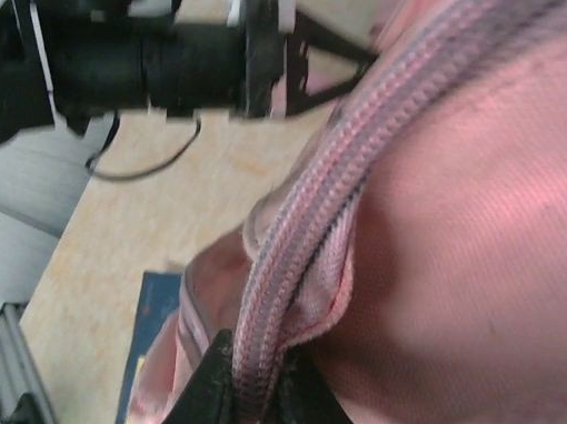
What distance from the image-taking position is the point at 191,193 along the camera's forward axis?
1.447 ft

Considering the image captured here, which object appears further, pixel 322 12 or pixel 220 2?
pixel 220 2

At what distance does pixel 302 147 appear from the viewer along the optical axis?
0.36m

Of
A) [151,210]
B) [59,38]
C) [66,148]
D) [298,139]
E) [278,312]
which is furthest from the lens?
[66,148]

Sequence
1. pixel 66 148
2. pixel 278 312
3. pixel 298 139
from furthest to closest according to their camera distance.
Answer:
1. pixel 66 148
2. pixel 298 139
3. pixel 278 312

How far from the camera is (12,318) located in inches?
25.11

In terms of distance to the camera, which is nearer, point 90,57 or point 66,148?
point 90,57

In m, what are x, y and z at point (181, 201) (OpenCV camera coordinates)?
(-0.106, -0.011, 0.448)

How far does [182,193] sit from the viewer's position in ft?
1.48

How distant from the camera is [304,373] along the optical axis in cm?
7.6

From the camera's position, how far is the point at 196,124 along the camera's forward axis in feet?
1.57

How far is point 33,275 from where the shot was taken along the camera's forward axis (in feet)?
2.18

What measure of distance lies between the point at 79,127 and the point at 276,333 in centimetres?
22.5

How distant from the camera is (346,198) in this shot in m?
0.07

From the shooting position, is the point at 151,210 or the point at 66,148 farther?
the point at 66,148

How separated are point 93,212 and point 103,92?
386 mm

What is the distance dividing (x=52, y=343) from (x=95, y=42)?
0.45 metres

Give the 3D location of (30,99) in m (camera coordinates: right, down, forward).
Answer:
(-0.129, -0.057, 0.210)

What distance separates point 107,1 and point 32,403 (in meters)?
0.49

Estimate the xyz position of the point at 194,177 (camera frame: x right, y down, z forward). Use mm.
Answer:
(-94, -37, 449)

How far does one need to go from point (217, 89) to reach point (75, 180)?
1.675 feet

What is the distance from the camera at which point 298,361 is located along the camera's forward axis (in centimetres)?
7.9

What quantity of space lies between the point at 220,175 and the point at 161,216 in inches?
3.66
